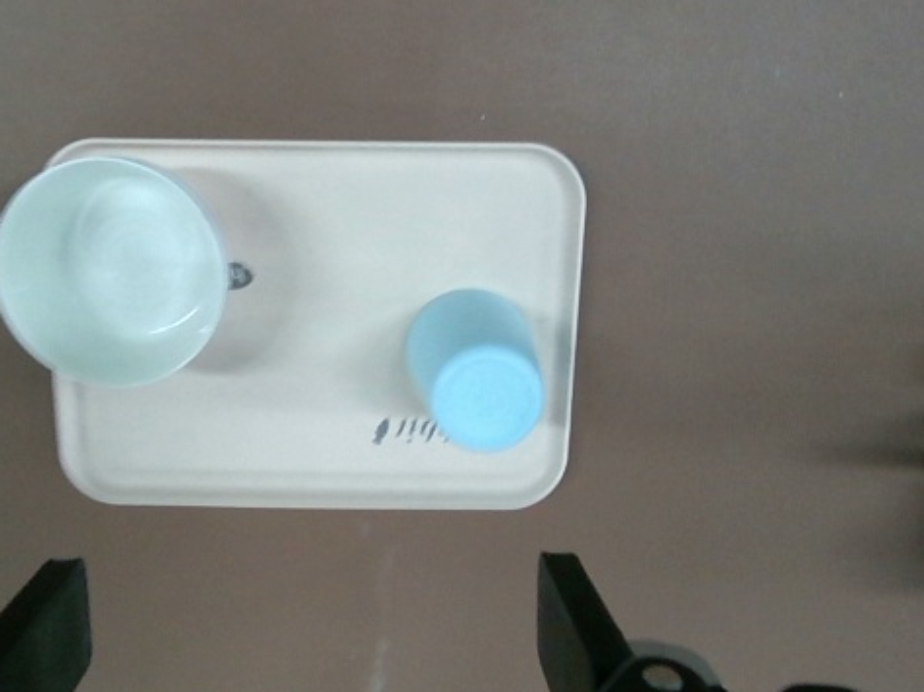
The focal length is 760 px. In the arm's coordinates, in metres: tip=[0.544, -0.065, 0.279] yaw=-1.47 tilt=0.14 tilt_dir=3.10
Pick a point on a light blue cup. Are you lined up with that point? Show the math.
Light blue cup: pixel (473, 371)
Spot straight below the gripper: (356, 279)
Gap right in the picture ≈ 0.058 m
Gap up in the picture ≈ -0.026 m
Picture right, in the arm's axes = (cos(yaw), sin(yaw)) = (cos(-1.47), sin(-1.47)) = (0.101, -0.995)
Picture up, in the arm's axes = (-sin(yaw), cos(yaw)) = (0.995, 0.101)
Move = gap right × picture right + gap up × picture up = 0.058 × (0.101, -0.995) + (-0.026) × (0.995, 0.101) = (-0.020, -0.060) m
Goal = tip + move = (0.544, -0.065) + (-0.020, -0.060) = (0.524, -0.125) m
Length of the move = √((-0.020)² + (-0.060)²) = 0.063 m
Lined up (within 0.02 m)? 0.063 ≥ 0.02, so no
